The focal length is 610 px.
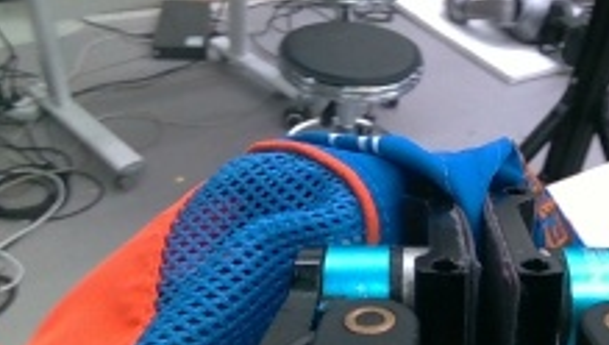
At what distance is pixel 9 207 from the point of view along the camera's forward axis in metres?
1.531

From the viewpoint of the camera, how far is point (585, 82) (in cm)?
136.6

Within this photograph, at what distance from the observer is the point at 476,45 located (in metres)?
2.332

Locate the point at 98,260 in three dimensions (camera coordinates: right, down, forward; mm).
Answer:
(-439, 193, 1402)

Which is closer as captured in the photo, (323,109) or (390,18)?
(323,109)

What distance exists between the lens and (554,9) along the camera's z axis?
89.98 inches

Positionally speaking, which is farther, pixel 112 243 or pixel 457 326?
pixel 112 243

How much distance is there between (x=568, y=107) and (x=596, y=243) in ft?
3.296

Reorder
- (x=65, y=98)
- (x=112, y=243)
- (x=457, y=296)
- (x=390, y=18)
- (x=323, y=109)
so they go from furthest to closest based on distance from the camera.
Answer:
(x=390, y=18) > (x=65, y=98) > (x=112, y=243) > (x=323, y=109) > (x=457, y=296)

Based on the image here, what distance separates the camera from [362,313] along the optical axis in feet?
0.235

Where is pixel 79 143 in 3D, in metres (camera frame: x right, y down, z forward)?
(-0.590, -0.076, 1.743)

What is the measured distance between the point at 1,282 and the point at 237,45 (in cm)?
104.1

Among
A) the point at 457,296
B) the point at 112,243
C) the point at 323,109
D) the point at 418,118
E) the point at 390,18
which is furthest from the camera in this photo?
the point at 390,18

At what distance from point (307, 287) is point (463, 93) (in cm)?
208.9

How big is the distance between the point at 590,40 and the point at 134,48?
153.4cm

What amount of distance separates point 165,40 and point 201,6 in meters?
0.302

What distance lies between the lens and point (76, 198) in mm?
1563

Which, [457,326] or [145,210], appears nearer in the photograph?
[457,326]

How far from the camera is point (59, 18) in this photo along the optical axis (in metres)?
1.699

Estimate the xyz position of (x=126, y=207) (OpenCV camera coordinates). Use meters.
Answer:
(-0.419, 0.086, 1.545)

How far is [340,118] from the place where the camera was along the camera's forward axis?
131.0cm

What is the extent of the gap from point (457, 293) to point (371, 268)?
1.3cm

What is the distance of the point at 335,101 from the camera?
4.192 ft
